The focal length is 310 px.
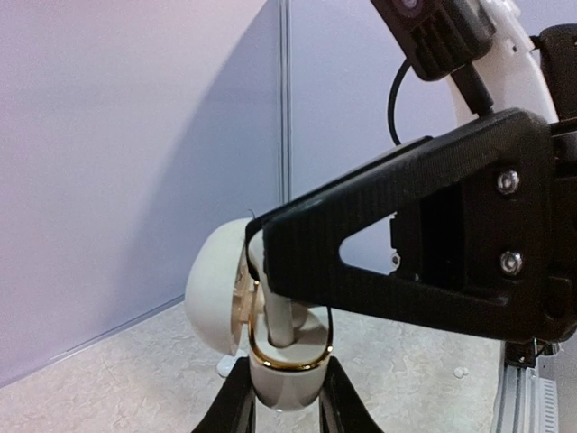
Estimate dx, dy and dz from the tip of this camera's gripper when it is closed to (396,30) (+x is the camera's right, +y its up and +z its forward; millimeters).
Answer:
(44, 126, 12)

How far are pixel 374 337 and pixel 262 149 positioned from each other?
0.628 meters

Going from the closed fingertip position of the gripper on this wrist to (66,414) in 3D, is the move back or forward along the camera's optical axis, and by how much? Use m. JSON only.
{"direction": "forward", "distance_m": 0.247}

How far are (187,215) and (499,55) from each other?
0.732 metres

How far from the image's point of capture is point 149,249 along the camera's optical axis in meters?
0.658

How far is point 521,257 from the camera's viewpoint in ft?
0.208

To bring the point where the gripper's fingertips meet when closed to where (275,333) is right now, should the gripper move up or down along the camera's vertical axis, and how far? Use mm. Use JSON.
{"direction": "up", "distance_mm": 24}

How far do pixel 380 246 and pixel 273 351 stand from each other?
2.837 feet

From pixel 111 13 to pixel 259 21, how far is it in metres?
0.475

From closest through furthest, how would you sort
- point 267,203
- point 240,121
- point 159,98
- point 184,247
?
point 159,98 < point 184,247 < point 240,121 < point 267,203

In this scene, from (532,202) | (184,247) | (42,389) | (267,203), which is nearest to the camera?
(532,202)

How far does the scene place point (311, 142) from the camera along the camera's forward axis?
952mm

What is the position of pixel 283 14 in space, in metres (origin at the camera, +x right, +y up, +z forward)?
(-0.007, 0.651, 0.873)

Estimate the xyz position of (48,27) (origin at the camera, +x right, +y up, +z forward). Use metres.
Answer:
(-0.436, 0.338, 0.374)

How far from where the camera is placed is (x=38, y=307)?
1.465 ft

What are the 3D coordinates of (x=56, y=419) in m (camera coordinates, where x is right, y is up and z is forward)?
(-0.375, -0.339, 0.323)

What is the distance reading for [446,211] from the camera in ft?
0.296

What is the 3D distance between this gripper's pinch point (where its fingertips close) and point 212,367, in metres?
0.488

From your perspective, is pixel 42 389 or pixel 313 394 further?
pixel 42 389

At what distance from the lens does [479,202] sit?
0.234 feet

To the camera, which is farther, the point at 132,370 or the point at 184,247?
the point at 184,247

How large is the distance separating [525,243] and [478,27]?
0.070 metres

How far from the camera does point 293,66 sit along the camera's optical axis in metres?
0.920

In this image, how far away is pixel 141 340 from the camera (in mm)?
555

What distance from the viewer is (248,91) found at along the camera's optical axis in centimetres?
83.6

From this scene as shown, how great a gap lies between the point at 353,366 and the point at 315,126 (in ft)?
2.280

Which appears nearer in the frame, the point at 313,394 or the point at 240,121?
the point at 313,394
